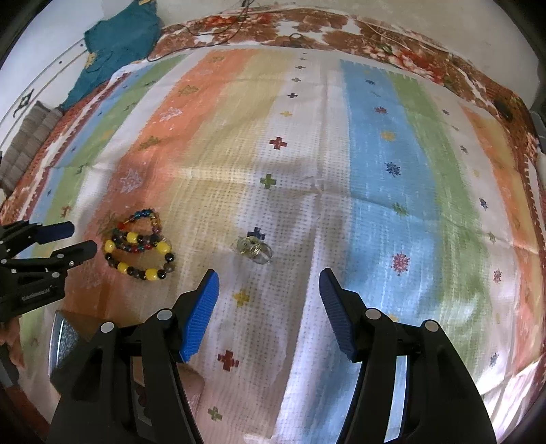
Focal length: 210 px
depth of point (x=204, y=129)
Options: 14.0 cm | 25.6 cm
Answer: 25.6 cm
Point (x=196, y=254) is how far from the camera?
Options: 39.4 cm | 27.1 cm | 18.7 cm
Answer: 18.7 cm
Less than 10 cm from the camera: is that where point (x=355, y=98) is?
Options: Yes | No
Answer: No
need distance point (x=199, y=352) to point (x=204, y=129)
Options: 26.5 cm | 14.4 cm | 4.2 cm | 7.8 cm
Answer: 26.5 cm
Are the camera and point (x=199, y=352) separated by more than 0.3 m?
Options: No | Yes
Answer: No
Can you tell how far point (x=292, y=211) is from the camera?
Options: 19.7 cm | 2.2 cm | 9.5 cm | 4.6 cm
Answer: 19.7 cm
